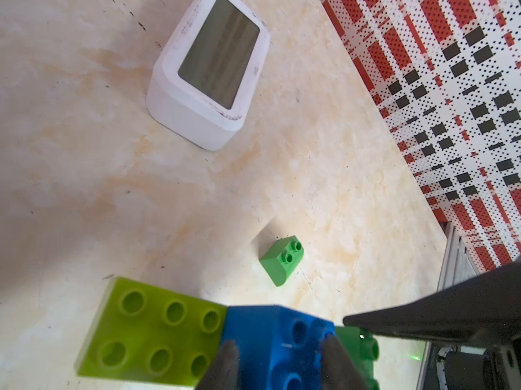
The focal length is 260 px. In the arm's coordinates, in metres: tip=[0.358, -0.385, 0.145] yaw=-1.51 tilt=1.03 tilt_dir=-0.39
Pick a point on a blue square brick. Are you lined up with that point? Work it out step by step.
Blue square brick: at (276, 362)
Going straight down, the gripper lands at: (277, 352)
Error right in the image: about -0.004 m
Error up in the image: about -0.003 m
Image right, in the arm's axes = (cos(yaw), sin(yaw)) = (cos(-1.51), sin(-1.51)) = (0.061, -0.998)
Image up, in the arm's axes = (-sin(yaw), cos(yaw)) = (0.998, 0.061)
Move = error right * image right + error up * image up = -0.004 * (0.061, -0.998) + (-0.003) * (0.998, 0.061) = (-0.003, 0.004) m
New position = tip + move = (0.358, -0.385) + (-0.003, 0.004) = (0.355, -0.381) m
Distance to move = sqrt((-0.003)^2 + 0.004^2) = 0.005 m
Lined up (within 0.02 m)? 0.005 < 0.02, so yes
